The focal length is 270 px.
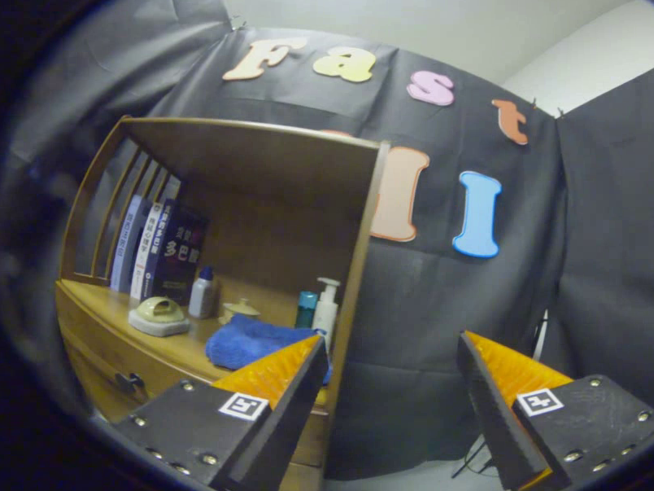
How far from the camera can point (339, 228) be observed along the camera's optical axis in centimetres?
63.1

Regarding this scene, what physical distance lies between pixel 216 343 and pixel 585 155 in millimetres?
1254

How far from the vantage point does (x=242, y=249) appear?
63.7cm

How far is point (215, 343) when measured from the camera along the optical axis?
0.981 ft

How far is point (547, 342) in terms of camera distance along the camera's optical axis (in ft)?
1.927

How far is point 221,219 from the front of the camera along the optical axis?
65.6cm

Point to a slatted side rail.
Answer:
(111, 202)

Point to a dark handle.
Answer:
[129,380]

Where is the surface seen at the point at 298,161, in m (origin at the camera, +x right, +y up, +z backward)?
(-0.051, 0.154, -0.414)

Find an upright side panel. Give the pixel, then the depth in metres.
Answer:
(358, 260), 0.272 metres

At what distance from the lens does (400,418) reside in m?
0.603

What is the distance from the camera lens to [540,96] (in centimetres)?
89.5

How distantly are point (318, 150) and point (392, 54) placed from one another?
901 millimetres

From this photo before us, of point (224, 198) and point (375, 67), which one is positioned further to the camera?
point (375, 67)

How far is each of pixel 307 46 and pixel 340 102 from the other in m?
0.431

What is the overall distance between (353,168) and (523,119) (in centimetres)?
94.7

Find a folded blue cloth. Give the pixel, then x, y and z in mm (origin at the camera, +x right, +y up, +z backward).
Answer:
[250, 343], at (-108, -144, -321)

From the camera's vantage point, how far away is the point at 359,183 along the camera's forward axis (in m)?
0.441

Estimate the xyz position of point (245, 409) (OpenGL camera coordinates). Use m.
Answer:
(-0.033, -0.063, -0.072)

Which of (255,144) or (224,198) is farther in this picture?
(224,198)

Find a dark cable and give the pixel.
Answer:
(471,457)

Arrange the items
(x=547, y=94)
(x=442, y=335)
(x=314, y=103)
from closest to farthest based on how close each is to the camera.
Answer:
(x=442, y=335)
(x=314, y=103)
(x=547, y=94)

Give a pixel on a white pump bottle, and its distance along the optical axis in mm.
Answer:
[325, 306], 505 mm
